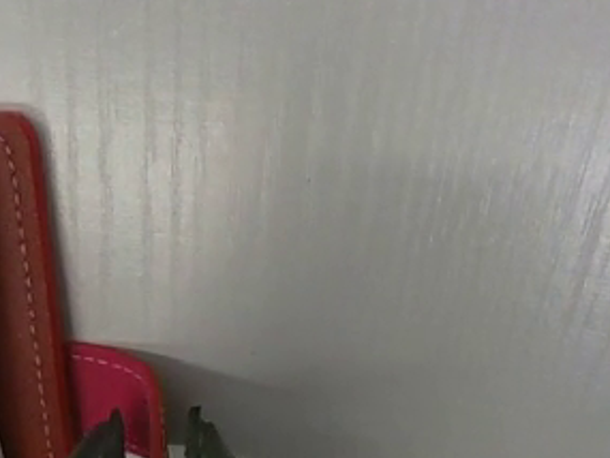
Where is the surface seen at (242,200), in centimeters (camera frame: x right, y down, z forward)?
(-1.0, -0.4, 13.2)

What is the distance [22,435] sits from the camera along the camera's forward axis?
0.149 meters

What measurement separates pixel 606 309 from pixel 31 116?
0.304ft

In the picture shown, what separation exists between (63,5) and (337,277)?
2.30 inches

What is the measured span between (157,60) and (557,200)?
2.40 inches

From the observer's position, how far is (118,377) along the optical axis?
0.144 meters

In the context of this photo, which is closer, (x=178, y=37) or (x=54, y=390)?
(x=178, y=37)

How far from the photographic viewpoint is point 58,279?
14.1 centimetres

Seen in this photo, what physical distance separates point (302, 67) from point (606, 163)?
0.044m

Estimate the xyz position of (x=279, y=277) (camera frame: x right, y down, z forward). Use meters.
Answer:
(-0.004, 0.008, 0.136)

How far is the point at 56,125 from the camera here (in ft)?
0.433

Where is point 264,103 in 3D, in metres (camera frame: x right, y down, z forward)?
(-0.006, -0.018, 0.127)

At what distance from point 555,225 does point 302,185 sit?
37 millimetres

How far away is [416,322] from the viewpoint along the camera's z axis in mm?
135

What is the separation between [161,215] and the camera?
0.135 meters

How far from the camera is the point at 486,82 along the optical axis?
0.398 feet

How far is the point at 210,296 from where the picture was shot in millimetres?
138

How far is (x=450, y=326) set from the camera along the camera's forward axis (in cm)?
13.4

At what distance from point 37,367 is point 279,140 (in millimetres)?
59
